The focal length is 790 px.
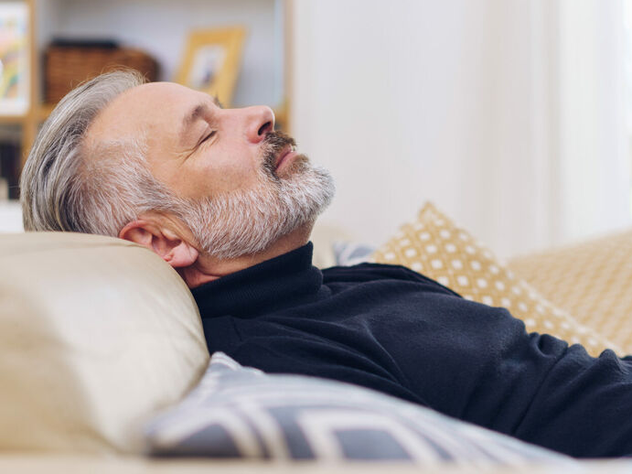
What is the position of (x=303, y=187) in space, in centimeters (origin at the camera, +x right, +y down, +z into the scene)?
(-2, -8, 122)

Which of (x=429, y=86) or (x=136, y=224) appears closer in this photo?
(x=136, y=224)

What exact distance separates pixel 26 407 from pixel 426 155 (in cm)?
257

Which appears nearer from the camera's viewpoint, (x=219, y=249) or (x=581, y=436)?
(x=581, y=436)

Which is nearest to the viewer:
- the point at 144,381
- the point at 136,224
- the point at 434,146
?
the point at 144,381

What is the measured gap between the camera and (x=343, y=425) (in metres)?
0.48

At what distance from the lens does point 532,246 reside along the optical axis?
2.85 meters

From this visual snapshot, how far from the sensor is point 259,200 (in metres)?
1.18

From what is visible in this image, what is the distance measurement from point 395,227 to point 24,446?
2.54 meters

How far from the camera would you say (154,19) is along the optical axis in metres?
3.24

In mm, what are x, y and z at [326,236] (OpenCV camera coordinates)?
(24, -1, 1850)

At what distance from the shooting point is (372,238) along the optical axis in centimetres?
298

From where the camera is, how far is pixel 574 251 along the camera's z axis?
169 cm

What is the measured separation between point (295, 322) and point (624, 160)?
7.43ft

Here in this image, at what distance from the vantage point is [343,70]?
9.87 ft

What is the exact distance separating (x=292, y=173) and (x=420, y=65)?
6.16 feet

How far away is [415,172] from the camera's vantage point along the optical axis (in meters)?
2.97

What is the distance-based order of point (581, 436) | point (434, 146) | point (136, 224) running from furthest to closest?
1. point (434, 146)
2. point (136, 224)
3. point (581, 436)

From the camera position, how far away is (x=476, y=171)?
2944 millimetres

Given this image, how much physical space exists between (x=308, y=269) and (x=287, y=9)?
77.7 inches

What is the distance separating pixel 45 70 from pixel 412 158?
1399mm

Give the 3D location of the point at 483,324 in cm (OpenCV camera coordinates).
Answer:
(22, 12, 103)

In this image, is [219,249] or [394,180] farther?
[394,180]
